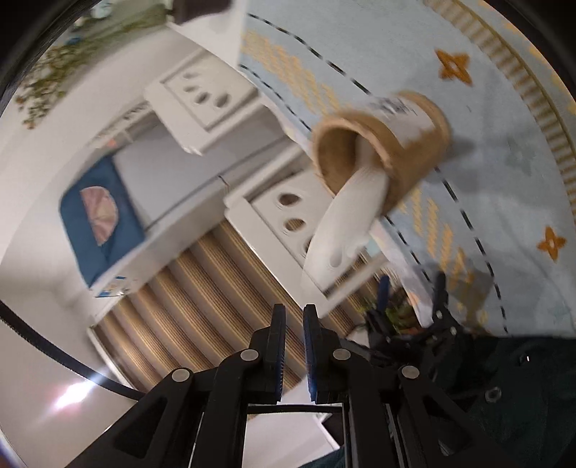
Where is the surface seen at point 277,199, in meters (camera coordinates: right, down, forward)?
(-0.029, -0.131, 0.515)

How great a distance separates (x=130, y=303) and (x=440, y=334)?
1.679 meters

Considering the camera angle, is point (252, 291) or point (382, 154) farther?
point (252, 291)

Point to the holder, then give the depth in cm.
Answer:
[382,144], 12.0 cm

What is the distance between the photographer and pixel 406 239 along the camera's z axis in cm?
32.1

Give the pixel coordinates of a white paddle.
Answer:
[346,223]

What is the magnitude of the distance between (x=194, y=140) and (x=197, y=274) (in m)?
1.137

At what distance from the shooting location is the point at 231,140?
90.8 cm

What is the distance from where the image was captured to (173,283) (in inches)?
53.19

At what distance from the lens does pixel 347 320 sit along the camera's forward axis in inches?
61.56

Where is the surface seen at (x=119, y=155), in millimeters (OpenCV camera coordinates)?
(-818, -482, 755)

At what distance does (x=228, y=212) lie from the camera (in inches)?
19.91

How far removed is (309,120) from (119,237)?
2.773ft

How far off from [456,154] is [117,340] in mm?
1895

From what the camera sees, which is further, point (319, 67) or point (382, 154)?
point (319, 67)

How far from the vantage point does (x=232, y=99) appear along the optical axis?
423 mm

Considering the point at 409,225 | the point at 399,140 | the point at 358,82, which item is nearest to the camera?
the point at 399,140

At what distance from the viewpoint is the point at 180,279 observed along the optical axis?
1.368 meters

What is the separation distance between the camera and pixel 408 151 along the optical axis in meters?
0.127
